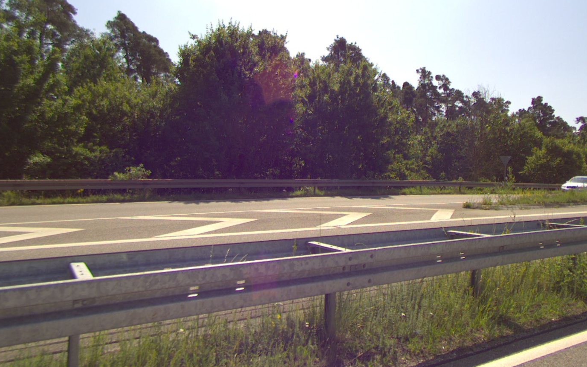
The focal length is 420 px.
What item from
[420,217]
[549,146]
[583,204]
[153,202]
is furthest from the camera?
[549,146]

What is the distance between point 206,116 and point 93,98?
19.5 feet

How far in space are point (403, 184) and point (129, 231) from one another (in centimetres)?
2268

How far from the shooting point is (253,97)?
2287 centimetres

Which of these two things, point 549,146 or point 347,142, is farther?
point 549,146

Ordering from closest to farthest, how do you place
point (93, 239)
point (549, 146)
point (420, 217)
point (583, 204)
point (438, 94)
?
point (93, 239) → point (420, 217) → point (583, 204) → point (549, 146) → point (438, 94)

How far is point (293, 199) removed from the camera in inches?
628

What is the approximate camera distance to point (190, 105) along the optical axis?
20.7 meters

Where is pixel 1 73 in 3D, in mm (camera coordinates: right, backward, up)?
(-10732, -15109, 3873)

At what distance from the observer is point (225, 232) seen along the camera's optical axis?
27.9 feet

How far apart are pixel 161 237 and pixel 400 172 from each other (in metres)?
22.5

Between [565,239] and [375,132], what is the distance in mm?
21807

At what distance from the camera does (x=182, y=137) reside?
2204 cm

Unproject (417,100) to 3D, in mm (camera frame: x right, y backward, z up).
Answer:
(20125, -68102, 12975)

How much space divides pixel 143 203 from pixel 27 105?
6786 millimetres

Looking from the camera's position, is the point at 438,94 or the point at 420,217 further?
the point at 438,94

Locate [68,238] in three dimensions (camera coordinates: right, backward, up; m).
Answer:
(-4.02, -7.47, -0.95)

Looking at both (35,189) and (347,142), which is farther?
(347,142)

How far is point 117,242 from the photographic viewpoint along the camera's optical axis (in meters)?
7.19

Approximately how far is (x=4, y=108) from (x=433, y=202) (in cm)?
1641

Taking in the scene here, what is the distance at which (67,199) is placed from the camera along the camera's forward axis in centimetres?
1368

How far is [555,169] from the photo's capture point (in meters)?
44.5

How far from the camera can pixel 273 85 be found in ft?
67.4
